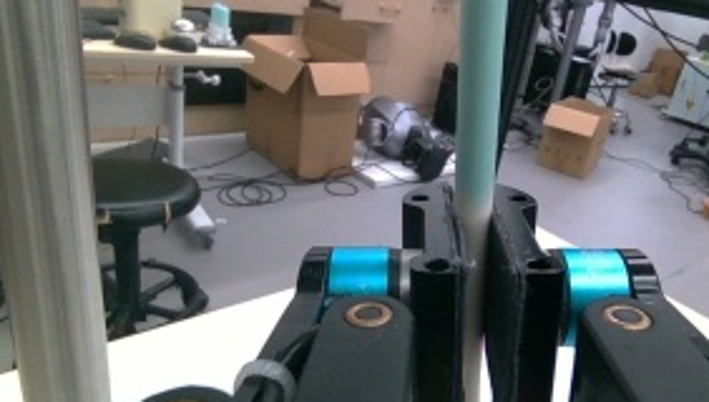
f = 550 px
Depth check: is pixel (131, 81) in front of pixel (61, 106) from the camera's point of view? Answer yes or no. no
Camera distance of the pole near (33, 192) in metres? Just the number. 0.12
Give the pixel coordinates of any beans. not in frame
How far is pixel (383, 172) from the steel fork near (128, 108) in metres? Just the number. steel fork not found
